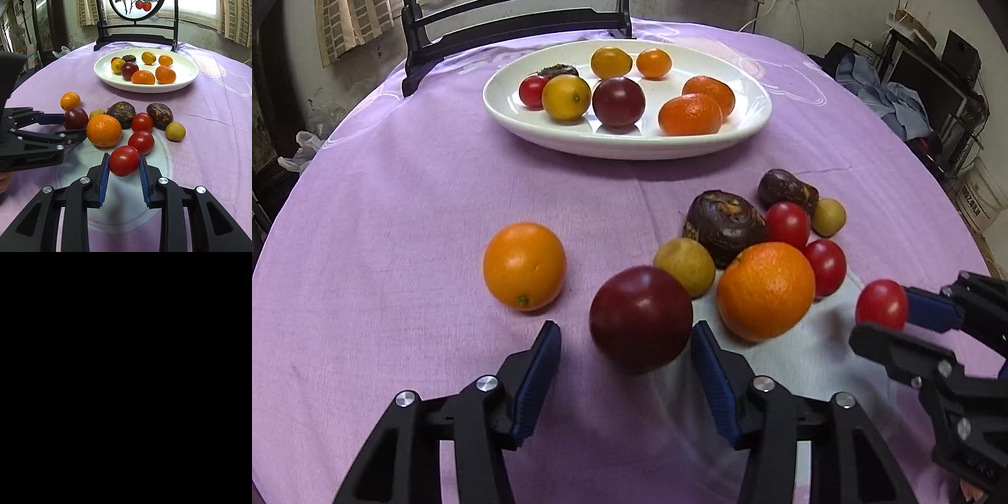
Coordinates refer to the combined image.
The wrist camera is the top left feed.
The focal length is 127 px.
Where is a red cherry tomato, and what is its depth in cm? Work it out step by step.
Pixel: (124, 161)
Edge pixels: (124, 145), (124, 176)
Span in the image = 176 - 145 = 31 px
Actual span: about 2.7 cm
Distance = focal length * actual span / span in the image = 127 * 2.7 / 31 = 11.1 cm
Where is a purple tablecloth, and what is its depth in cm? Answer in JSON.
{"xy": [226, 149], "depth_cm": 14.4}
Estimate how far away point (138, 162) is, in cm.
10.8
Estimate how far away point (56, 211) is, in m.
0.056
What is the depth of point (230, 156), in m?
0.135
